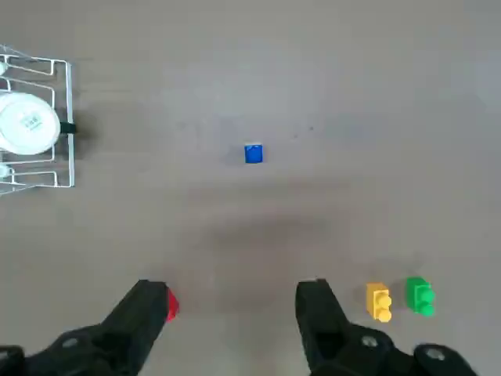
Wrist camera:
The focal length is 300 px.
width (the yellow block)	0.055m.
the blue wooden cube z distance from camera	0.532m.
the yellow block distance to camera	0.595m.
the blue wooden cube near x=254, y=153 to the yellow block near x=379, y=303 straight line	0.385m.
